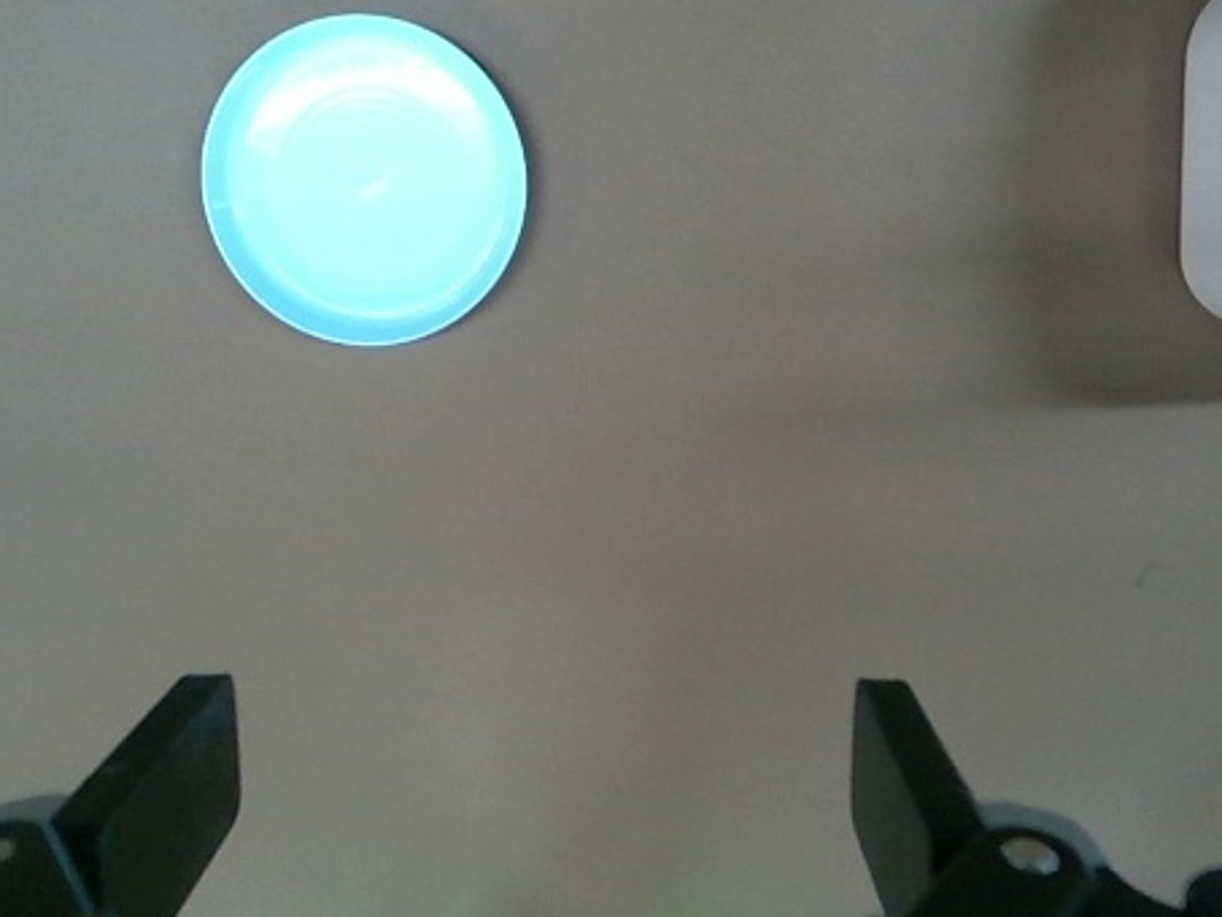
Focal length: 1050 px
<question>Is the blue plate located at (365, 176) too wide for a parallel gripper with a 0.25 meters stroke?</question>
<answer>no</answer>
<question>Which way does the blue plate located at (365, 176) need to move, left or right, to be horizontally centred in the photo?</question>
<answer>right</answer>
